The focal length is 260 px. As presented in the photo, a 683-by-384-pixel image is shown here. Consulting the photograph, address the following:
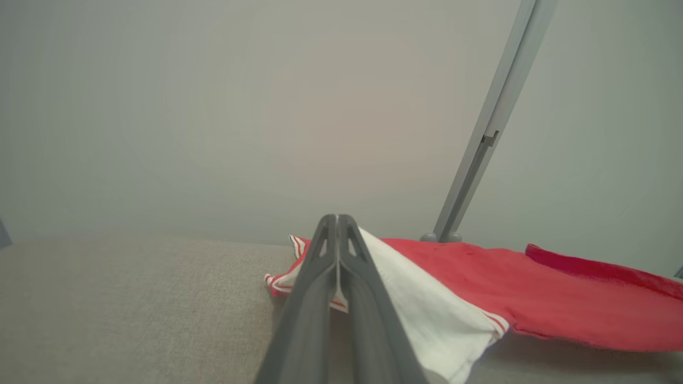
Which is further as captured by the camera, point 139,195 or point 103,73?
point 139,195

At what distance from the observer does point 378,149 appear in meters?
0.555

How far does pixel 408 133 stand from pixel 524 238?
486 millimetres

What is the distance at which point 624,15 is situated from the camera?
0.471 m

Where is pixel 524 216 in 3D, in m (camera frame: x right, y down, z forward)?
(0.491, 0.034, 0.692)

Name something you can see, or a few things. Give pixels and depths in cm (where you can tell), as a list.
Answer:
- grey metal post (480, 144): 59.0 cm
- sleeve (421, 304)

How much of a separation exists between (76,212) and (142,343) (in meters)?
0.580

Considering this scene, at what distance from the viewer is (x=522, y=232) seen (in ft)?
2.360

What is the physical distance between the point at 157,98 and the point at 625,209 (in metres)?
1.184

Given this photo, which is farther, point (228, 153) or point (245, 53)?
point (228, 153)

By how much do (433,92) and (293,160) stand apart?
311mm

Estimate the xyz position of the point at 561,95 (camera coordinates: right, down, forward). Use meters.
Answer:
(0.473, -0.233, 0.544)

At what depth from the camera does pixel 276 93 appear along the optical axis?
480 millimetres

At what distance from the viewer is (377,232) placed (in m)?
0.660

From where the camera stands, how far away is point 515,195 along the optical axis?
0.658m

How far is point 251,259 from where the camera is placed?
0.859ft

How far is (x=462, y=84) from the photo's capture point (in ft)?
1.677

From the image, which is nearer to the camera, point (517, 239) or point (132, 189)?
point (132, 189)
